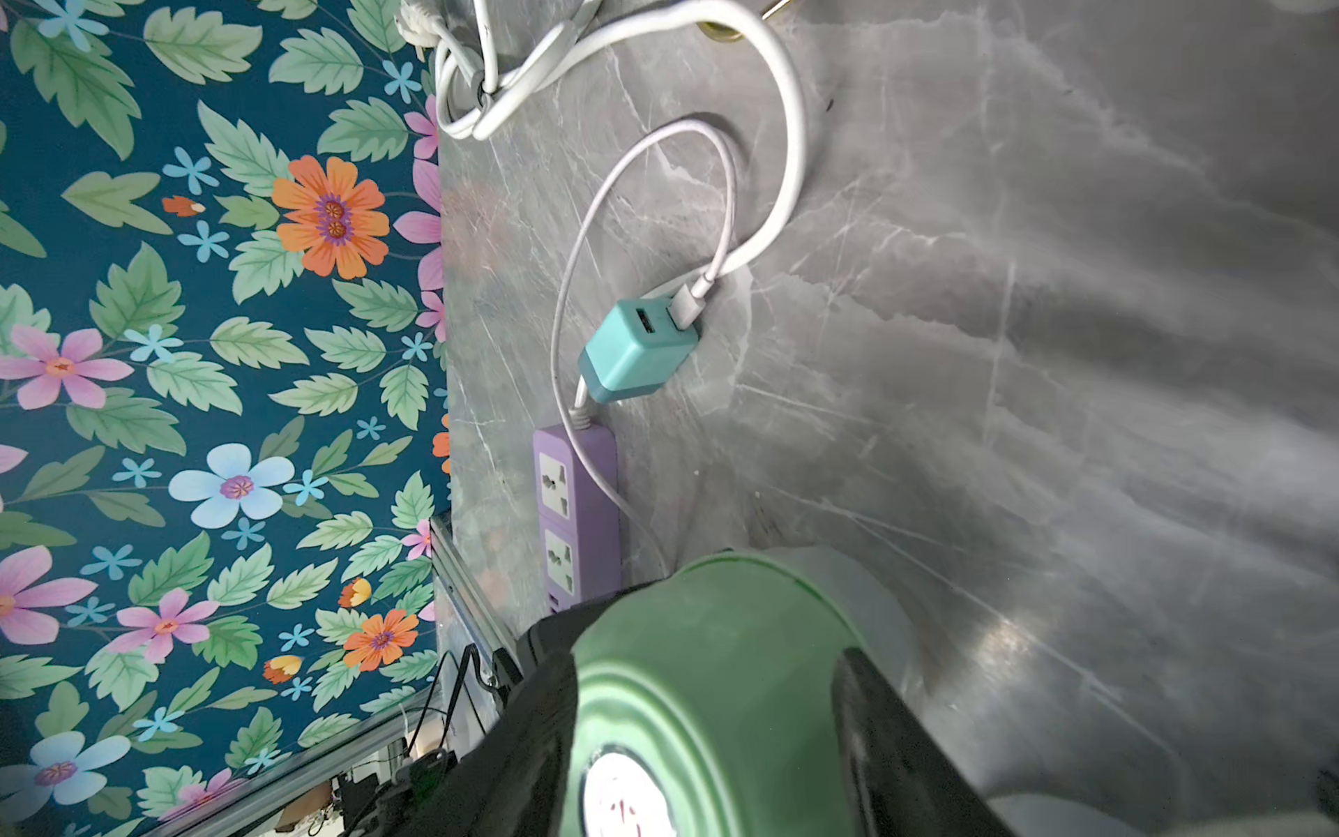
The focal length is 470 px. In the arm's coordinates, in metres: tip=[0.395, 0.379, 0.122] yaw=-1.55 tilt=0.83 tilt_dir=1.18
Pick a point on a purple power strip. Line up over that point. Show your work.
Purple power strip: at (579, 515)
Where the gripper would land: (903, 525)
Error right in the image ~ -0.176 m
Error up in the image ~ -0.039 m (measured in the arm's xy plane; from this camera angle, the point appears above the landing spot)
Image right, in the arm's axes = (cos(yaw), sin(yaw)) = (cos(-1.55), sin(-1.55)) = (0.021, -1.000)
Image up, in the arm's axes = (-sin(yaw), cos(yaw)) = (1.000, 0.021)
Move = error right * image right + error up * image up = -0.176 * (0.021, -1.000) + (-0.039) * (1.000, 0.021) = (-0.043, 0.175) m
New position = tip + move = (0.395, 0.379) + (-0.043, 0.175) = (0.352, 0.554) m
Distance to move = sqrt((-0.043)**2 + 0.175**2) = 0.180 m
Lined up to begin with (within 0.02 m)? 0.180 >= 0.02, so no
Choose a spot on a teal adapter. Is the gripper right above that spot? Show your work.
Teal adapter: at (639, 347)
Where the gripper would land: (903, 525)
Error right in the image ~ -0.100 m
Error up in the image ~ 0.057 m
Image right, in the arm's axes = (cos(yaw), sin(yaw)) = (cos(-1.55), sin(-1.55)) = (0.021, -1.000)
Image up, in the arm's axes = (-sin(yaw), cos(yaw)) = (1.000, 0.021)
Move = error right * image right + error up * image up = -0.100 * (0.021, -1.000) + 0.057 * (1.000, 0.021) = (0.055, 0.101) m
New position = tip + move = (0.395, 0.379) + (0.055, 0.101) = (0.450, 0.480) m
Distance to move = sqrt(0.055**2 + 0.101**2) = 0.115 m
Lined up (within 0.02 m)? 0.115 >= 0.02, so no
